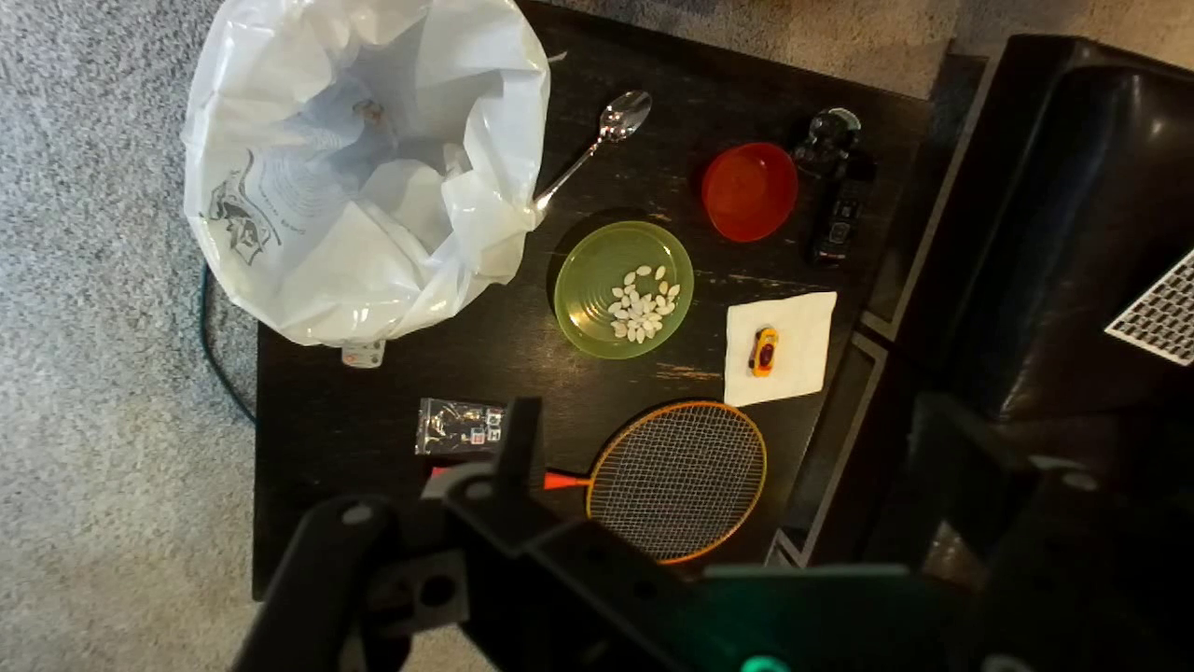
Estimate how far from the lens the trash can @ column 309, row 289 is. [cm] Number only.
47.4
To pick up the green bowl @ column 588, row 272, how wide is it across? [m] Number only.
0.191
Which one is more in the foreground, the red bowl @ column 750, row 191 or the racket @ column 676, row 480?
red bowl
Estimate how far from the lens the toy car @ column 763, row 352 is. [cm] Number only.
98.4
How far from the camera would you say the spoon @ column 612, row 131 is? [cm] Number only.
79.1
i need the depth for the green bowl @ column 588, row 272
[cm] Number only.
85.8
